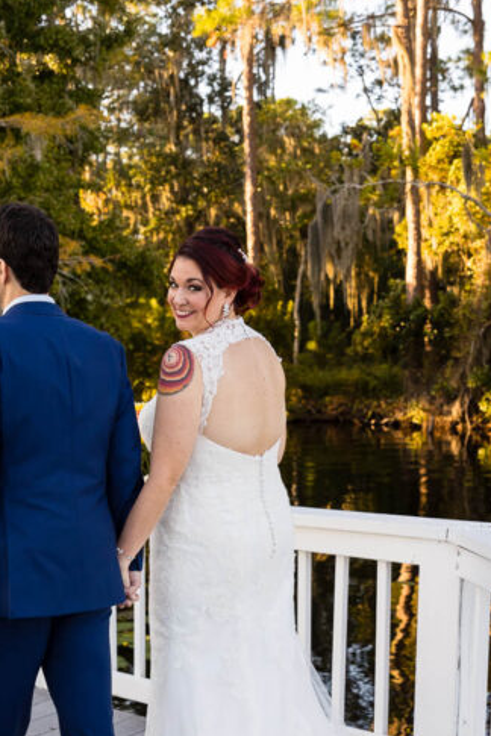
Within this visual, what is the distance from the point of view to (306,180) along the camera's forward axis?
2501cm

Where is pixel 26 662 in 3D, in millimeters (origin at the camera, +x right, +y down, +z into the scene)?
(-456, 614, 2251)

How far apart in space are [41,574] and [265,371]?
683 millimetres

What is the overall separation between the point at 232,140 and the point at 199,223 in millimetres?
1953

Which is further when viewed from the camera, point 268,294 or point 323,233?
point 268,294

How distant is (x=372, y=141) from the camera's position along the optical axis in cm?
2580

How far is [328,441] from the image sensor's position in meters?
19.6

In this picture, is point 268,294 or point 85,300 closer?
point 85,300

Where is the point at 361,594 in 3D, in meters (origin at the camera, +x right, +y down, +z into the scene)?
(1.13, 2.21, 10.83)

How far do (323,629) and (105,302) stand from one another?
18.3 feet

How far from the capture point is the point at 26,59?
1388 cm

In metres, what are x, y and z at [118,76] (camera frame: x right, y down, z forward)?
(-2.29, -5.17, 20.52)

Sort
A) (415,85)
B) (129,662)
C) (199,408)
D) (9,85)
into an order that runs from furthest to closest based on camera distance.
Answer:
(415,85) > (9,85) > (129,662) > (199,408)

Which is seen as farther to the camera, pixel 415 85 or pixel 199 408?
pixel 415 85

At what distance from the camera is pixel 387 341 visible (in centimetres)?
2185

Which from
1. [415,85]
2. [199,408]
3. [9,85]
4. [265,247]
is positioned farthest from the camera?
[265,247]

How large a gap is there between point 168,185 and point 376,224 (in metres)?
4.24

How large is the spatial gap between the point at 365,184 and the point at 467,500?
31.7 ft

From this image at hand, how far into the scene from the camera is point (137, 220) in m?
22.5

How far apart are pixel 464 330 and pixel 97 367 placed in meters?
18.8

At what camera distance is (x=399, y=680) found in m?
8.21

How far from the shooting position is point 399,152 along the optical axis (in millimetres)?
21235

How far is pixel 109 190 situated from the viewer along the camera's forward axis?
20.4 metres
